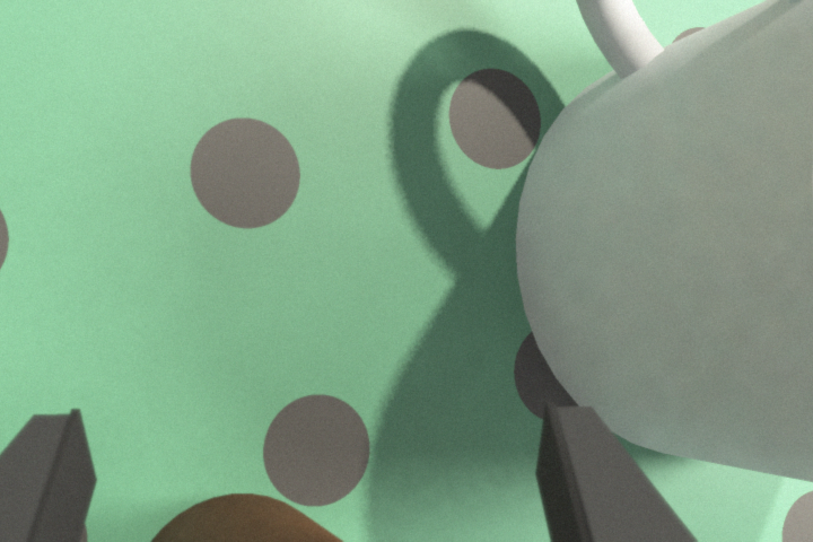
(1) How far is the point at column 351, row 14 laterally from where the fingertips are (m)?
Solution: Right by 0.006 meters.
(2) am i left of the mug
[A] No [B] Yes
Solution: B
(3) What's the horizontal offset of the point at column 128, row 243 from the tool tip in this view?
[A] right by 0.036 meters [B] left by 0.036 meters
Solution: B
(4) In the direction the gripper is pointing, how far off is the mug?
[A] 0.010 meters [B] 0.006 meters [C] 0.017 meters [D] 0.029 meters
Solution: D
